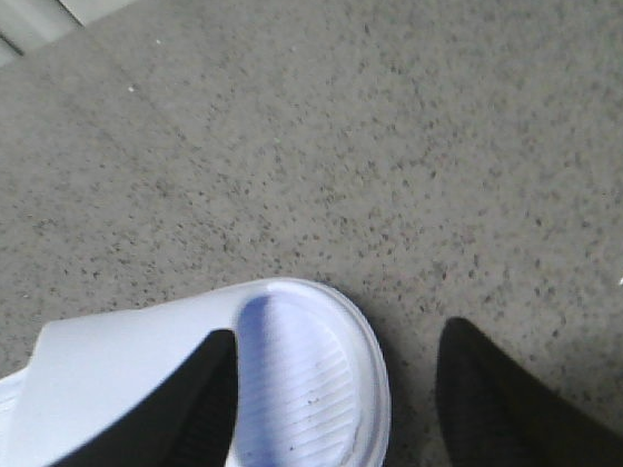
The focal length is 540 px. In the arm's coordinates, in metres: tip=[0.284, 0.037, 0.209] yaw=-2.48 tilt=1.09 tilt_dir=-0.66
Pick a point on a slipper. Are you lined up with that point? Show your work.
Slipper: pixel (146, 374)
Going straight down, the gripper lands at: (457, 460)
Gap right in the image ≈ -0.092 m
Gap up in the image ≈ 0.030 m
Image right, in the arm's axes = (cos(yaw), sin(yaw)) = (cos(-2.48), sin(-2.48)) = (-0.789, -0.614)
Image up, in the arm's axes = (-sin(yaw), cos(yaw)) = (0.614, -0.789)
Move = gap right × image right + gap up × image up = -0.092 × (-0.789, -0.614) + 0.030 × (0.614, -0.789) = (0.091, 0.033) m
Goal = tip + move = (0.284, 0.037) + (0.091, 0.033) = (0.375, 0.070) m
Length of the move = √(0.091² + 0.033²) = 0.097 m
Lined up (within 0.02 m)? 0.097 ≥ 0.02, so no
